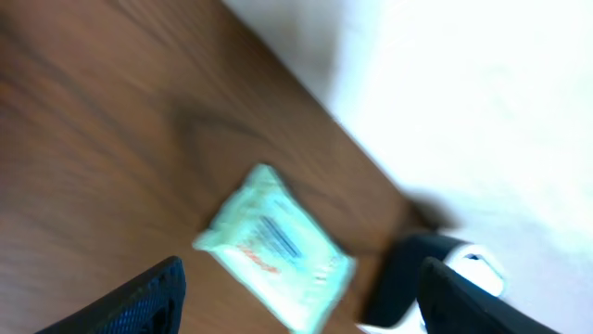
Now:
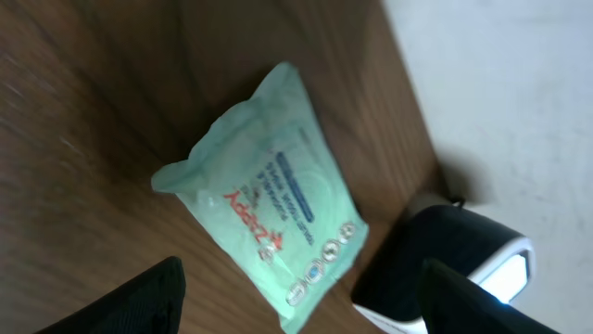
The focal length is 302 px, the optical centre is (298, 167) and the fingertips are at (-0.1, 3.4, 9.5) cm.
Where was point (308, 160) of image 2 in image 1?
[287, 217]
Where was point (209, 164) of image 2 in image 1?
[224, 229]
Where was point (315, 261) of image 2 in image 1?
[308, 285]
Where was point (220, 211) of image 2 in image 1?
[236, 256]
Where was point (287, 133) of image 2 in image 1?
[269, 204]
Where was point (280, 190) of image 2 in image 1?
[268, 239]
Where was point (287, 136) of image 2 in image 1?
[269, 206]
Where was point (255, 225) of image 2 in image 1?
[259, 263]
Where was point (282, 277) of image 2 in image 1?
[286, 299]
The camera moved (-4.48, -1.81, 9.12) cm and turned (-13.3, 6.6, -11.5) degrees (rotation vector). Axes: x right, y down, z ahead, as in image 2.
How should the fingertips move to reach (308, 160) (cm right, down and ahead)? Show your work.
Same point in image 1: (287, 217)
Lens distortion: small
With the camera's turn undone = (287, 217) rotated by (13.3, -6.6, 11.5) degrees = (249, 140)
Disparity in x = 249 - 308 = -59 px
Pixels from centre = 249 - 298 = -49 px
Depth = (focal length * move right - pixels from centre * move ahead) / disparity = (302 * (-4.48) - (-49) * 9.12) / (-59) = (-1352.96 - (-446.88)) / (-59) = -906.08 / (-59) = 15.4 cm
Right of the camera = (x - centre x) * depth / focal length = (308 - 298) * 15.4 / 302 = 0.5 cm
Down from the camera = (y - centre y) * depth / focal length = (160 - 167) * 15.4 / 302 = -0.4 cm
From the fingertips = (right, down, depth) - fingertips = (0.5, -0.4, 15.4) - (-0.1, 3.4, 9.5) = (0.6, -3.8, 5.9) cm
Between the fingers? no
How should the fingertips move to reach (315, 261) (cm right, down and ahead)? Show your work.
Same point in image 1: (308, 285)
Lens distortion: small
With the camera's turn undone = (308, 285) rotated by (13.3, -6.6, 11.5) degrees = (258, 207)
Disparity in x = 258 - 315 = -57 px
Pixels from centre = 258 - 298 = -40 px
Depth = (focal length * move right - pixels from centre * move ahead) / disparity = (302 * (-4.48) - (-40) * 9.12) / (-57) = (-1352.96 - (-364.8)) / (-57) = -988.16 / (-57) = 17.3 cm
Right of the camera = (x - centre x) * depth / focal length = (315 - 298) * 17.3 / 302 = 1.0 cm
Down from the camera = (y - centre y) * depth / focal length = (261 - 167) * 17.3 / 302 = 5.4 cm
From the fingertips = (right, down, depth) - fingertips = (1.0, 5.4, 17.3) - (-0.1, 3.4, 9.5) = (1.1, 2.0, 7.8) cm
Between the fingers? no
